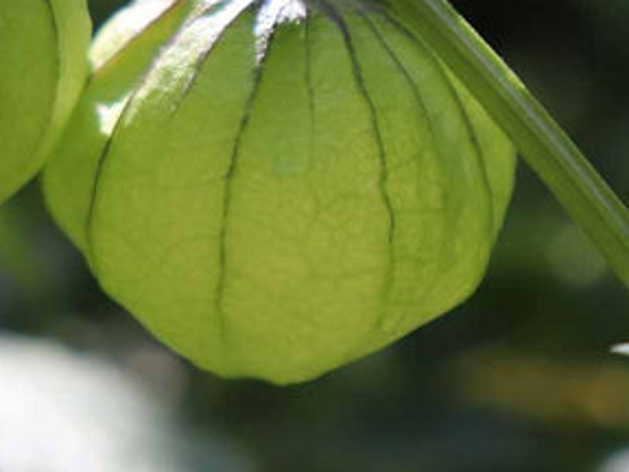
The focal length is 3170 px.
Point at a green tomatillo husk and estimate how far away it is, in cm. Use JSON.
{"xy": [276, 171], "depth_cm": 29.3}
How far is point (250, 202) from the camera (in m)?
0.29
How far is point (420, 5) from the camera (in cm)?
29.0
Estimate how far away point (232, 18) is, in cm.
29.9
